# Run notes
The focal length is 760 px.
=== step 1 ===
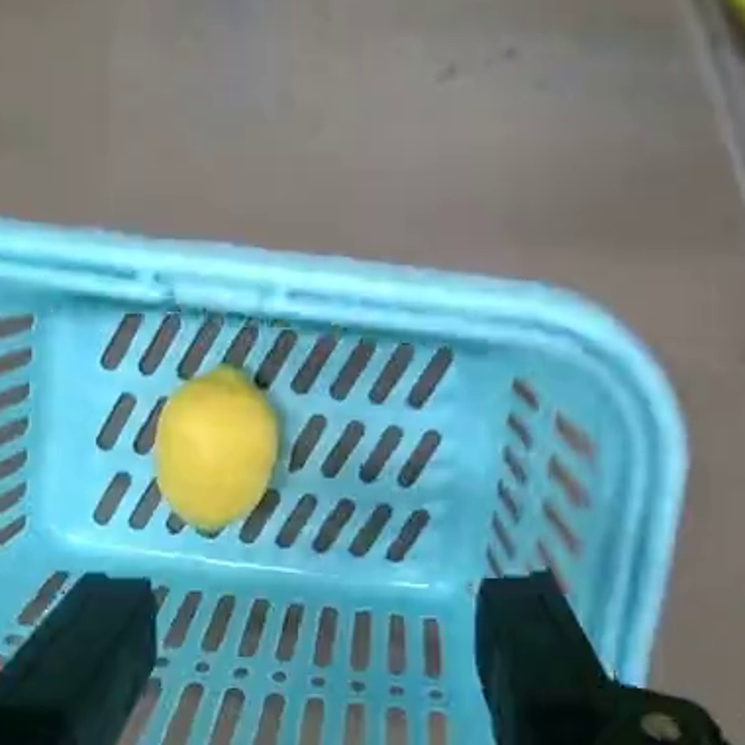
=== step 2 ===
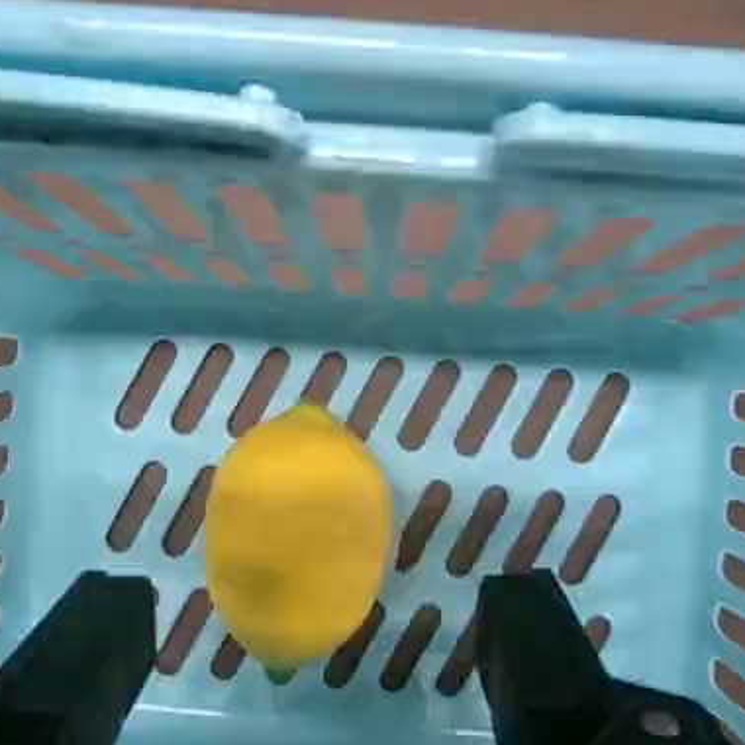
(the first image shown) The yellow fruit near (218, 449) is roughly 7.0 cm across.
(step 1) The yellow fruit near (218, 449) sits 37.8 cm from the camera.
